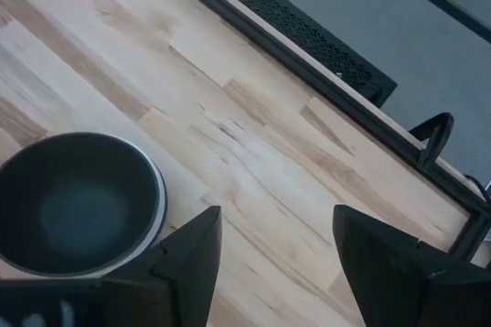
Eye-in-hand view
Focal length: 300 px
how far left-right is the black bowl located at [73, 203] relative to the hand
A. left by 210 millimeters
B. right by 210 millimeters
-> A
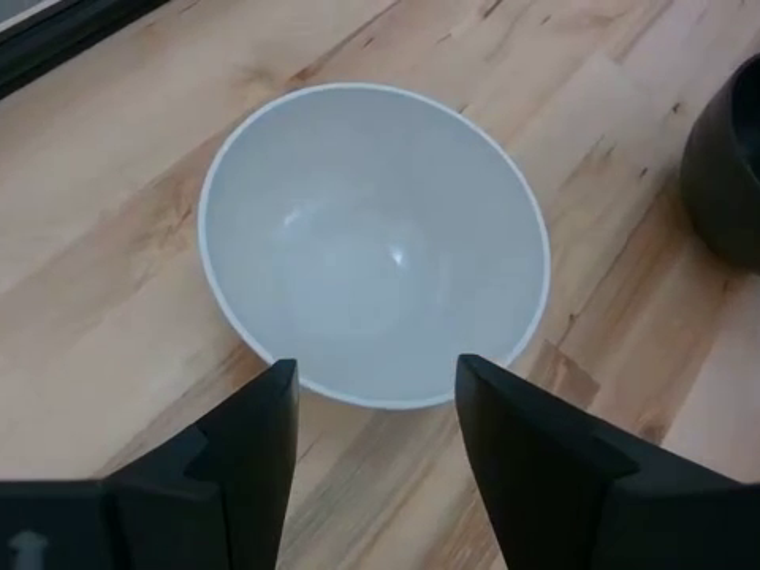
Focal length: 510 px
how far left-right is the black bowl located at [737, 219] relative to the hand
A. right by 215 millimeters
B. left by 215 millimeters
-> A
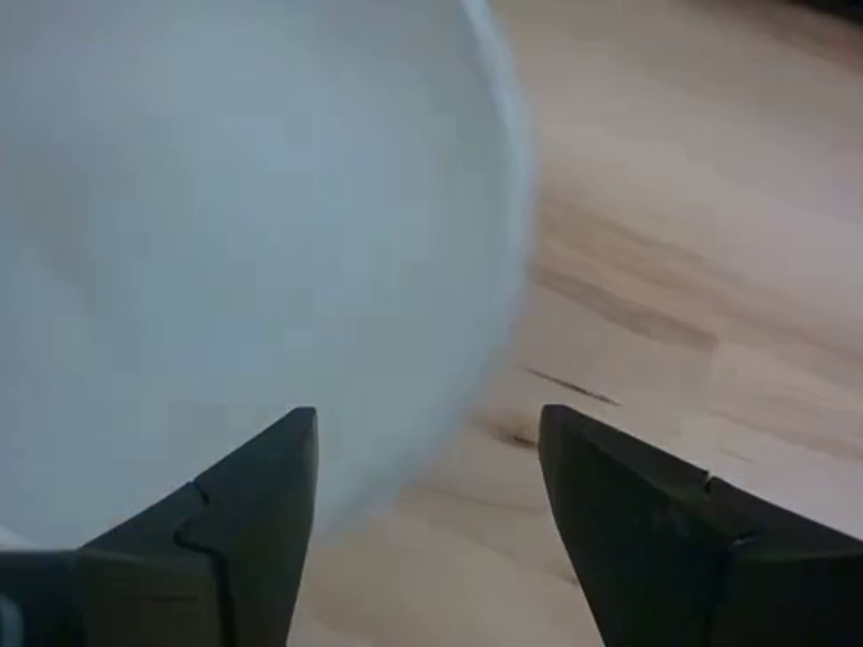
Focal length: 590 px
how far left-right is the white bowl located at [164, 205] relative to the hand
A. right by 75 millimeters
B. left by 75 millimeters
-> B
